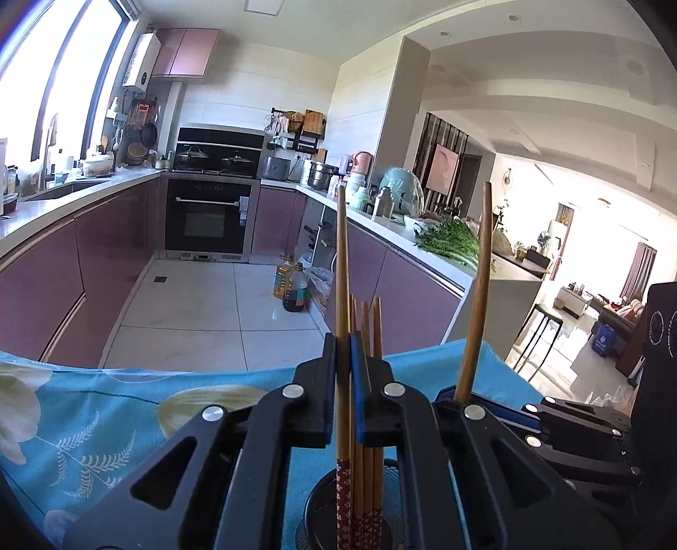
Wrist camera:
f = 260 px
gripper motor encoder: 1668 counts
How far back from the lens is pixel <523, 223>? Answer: Approx. 4.40 meters
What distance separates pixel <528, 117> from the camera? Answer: Approx. 2.16 meters
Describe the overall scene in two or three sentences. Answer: This is a bright home kitchen with purple cabinets, pale counters and a tiled floor, with a large window on the left. A blue cloth with a leaf pattern covers the surface in the foreground, where black gripper parts are visible. On the right, the space opens into a sunlit living area with a stool.
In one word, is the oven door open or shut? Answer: Shut
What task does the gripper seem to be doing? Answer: Handling chopsticks at a holder
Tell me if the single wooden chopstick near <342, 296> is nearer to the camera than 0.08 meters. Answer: No
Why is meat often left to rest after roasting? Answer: So it keeps more of its juices
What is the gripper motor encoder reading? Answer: 1668 counts
